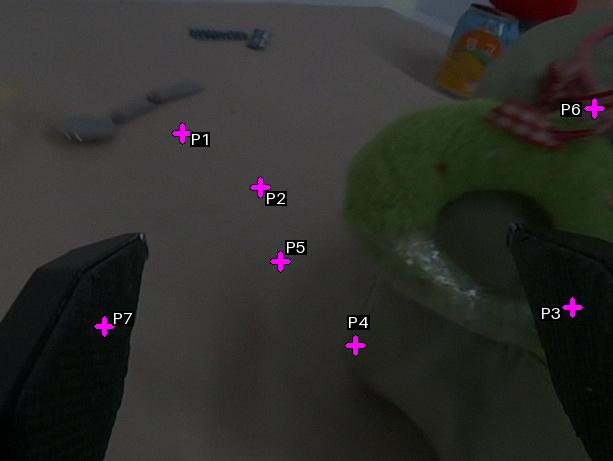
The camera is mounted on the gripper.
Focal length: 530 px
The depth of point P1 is 35 centimeters.
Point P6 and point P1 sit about 27 centimeters from each other.
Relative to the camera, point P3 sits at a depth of 8 centimeters.
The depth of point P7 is 8 centimeters.
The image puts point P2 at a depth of 32 centimeters.
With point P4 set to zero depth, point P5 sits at 6 centimeters.
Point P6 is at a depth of 13 centimeters.
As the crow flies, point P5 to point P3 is 19 centimeters.
